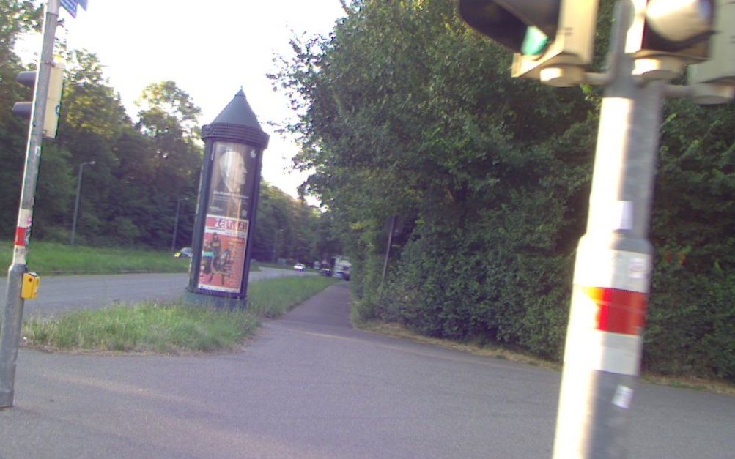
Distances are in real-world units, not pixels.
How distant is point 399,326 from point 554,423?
32.2 feet

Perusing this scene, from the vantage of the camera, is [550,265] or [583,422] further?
[550,265]

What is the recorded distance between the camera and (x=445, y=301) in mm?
16778

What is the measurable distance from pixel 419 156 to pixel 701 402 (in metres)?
6.80

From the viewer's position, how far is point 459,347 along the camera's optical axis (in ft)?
53.8

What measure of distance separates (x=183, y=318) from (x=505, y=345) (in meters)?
7.28

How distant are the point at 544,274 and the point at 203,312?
673 cm

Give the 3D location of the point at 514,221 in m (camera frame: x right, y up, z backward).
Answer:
(2.86, 0.15, -15.20)

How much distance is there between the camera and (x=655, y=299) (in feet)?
9.45

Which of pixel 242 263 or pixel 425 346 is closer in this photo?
pixel 425 346

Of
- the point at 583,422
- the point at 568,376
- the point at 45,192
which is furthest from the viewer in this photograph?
the point at 45,192

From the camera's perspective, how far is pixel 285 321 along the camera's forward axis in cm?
1831

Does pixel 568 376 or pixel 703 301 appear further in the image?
pixel 703 301

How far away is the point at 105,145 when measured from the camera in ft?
231

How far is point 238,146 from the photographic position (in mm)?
16905

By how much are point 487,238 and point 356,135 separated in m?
3.50

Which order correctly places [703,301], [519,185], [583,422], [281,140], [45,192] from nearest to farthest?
[583,422], [703,301], [519,185], [281,140], [45,192]

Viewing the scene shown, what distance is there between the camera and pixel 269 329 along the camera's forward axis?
15201 millimetres

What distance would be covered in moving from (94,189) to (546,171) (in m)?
68.9

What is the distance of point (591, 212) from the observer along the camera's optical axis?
16294 millimetres

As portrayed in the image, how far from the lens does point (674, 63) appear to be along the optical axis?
2724 mm

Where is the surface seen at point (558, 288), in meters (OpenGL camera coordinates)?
(3.61, -1.13, -14.84)

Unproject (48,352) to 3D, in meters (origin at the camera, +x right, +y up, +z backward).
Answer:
(-4.01, -1.49, -8.59)
